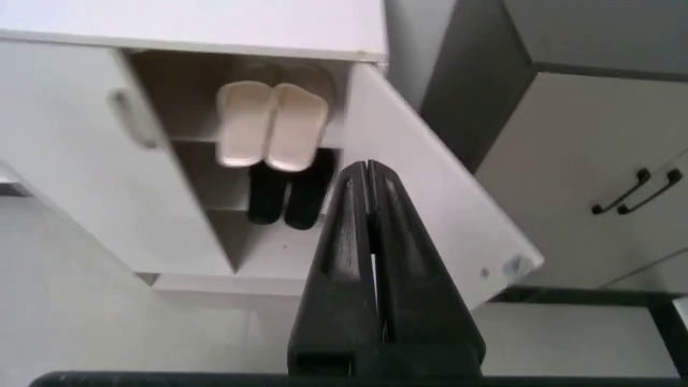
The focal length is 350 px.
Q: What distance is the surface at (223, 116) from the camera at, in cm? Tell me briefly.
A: In this image, the depth of the surface at (223, 116) is roughly 61.4 cm.
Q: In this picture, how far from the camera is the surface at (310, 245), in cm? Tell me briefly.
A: The surface at (310, 245) appears at a camera distance of 103.8 cm.
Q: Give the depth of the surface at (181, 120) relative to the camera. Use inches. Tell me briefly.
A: In this image, the depth of the surface at (181, 120) is roughly 24.1 in.
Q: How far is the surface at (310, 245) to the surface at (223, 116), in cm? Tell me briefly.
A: The surface at (310, 245) and the surface at (223, 116) sit about 52.5 cm from each other.
